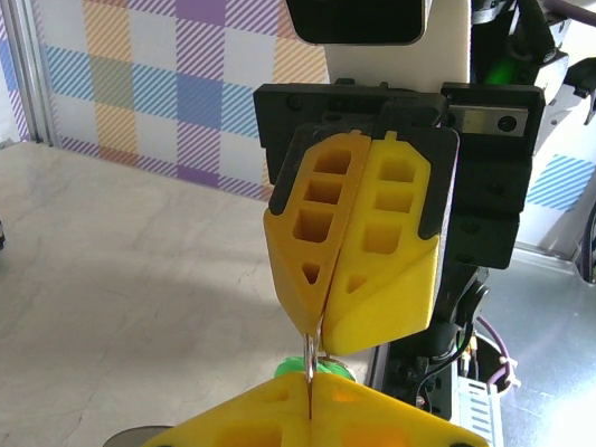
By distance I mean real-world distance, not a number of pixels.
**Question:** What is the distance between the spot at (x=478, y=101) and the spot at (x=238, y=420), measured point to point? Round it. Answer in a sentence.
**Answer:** Taking depth into account, the spot at (x=478, y=101) and the spot at (x=238, y=420) are 13 centimetres apart.

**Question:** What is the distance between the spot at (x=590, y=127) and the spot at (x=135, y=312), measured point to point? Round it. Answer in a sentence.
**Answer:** Taking depth into account, the spot at (x=590, y=127) and the spot at (x=135, y=312) are 67 centimetres apart.

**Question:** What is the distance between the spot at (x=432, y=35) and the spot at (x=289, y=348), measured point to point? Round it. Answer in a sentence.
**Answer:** Taking depth into account, the spot at (x=432, y=35) and the spot at (x=289, y=348) are 40 centimetres apart.

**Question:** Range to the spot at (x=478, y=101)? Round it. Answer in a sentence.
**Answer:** From where the picture was taken, the spot at (x=478, y=101) is about 15 centimetres away.

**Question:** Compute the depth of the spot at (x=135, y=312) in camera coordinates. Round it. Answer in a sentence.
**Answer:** The depth of the spot at (x=135, y=312) is 50 centimetres.

